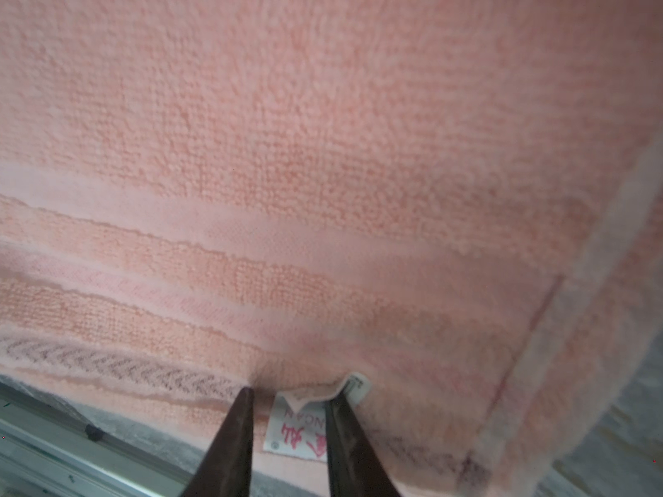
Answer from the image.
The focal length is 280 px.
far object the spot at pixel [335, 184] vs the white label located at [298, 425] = white label located at [298, 425]
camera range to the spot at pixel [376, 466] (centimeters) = 6.7
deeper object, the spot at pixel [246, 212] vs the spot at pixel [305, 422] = spot at pixel [305, 422]
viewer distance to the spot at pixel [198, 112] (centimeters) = 5.8
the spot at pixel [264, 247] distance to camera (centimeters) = 7.3
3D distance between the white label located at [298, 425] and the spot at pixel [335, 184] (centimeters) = 7.4
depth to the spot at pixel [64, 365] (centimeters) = 9.1
